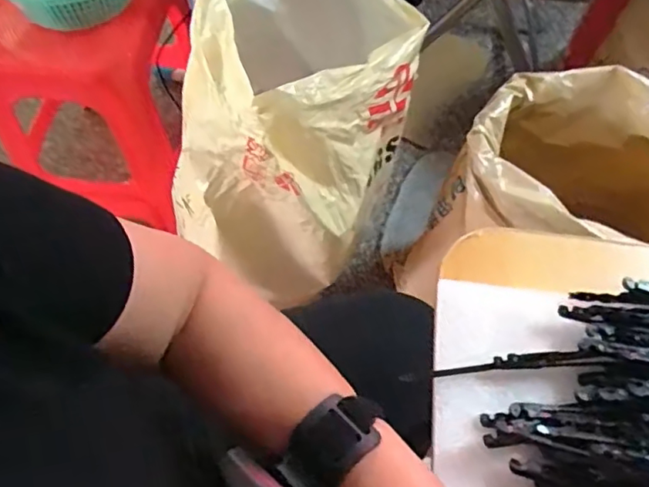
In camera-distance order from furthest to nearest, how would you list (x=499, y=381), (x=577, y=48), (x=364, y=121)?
1. (x=577, y=48)
2. (x=364, y=121)
3. (x=499, y=381)

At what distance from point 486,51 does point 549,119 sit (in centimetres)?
68.5

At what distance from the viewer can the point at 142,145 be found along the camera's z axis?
100.3cm

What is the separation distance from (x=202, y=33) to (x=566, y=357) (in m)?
0.499

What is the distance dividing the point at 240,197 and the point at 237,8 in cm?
28.8

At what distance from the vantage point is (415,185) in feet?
4.314

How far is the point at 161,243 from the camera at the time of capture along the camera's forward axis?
35.3 centimetres

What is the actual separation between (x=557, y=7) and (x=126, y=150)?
4.159 ft

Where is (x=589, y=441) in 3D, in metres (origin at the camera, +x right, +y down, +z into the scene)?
(0.150, 0.111, 0.334)

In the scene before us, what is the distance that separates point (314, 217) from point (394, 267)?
0.485 m

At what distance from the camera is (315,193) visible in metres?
0.701

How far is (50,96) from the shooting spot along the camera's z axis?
932 mm

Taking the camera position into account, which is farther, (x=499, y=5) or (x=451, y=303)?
(x=499, y=5)

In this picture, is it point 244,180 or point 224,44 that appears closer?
point 224,44

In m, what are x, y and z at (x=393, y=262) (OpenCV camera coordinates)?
(0.139, 0.037, 1.163)

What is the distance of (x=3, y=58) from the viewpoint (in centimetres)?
87.8

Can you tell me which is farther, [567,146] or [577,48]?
[577,48]

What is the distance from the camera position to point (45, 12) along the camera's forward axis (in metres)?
0.835

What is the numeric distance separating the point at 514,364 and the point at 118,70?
2.664ft

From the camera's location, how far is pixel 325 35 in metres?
0.893

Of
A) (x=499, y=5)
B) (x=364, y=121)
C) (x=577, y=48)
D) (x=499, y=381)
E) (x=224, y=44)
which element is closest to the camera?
(x=499, y=381)

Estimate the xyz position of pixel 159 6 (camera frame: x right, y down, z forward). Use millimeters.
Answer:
(-294, -421, 975)

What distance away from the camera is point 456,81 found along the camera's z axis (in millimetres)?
1413
